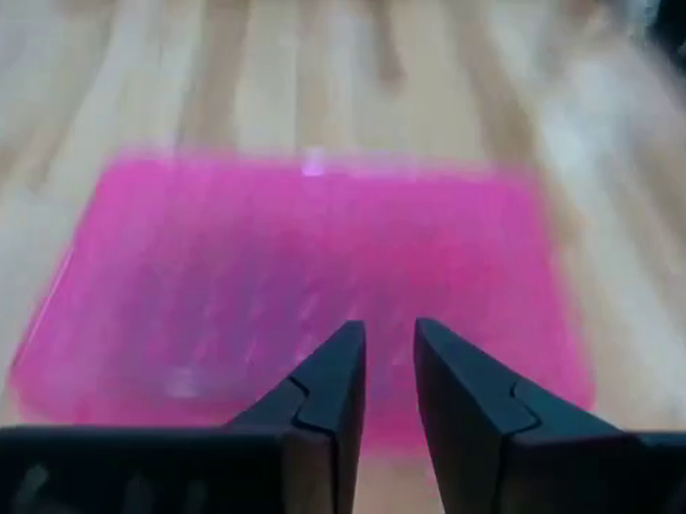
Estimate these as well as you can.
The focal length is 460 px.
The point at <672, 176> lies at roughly 324 millimetres from the camera.
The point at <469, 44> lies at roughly 421 millimetres from the camera.
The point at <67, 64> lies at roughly 375 millimetres from the camera.
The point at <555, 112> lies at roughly 364 millimetres from the camera.
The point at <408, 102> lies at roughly 363 millimetres from the camera.
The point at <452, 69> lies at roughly 394 millimetres from the camera.
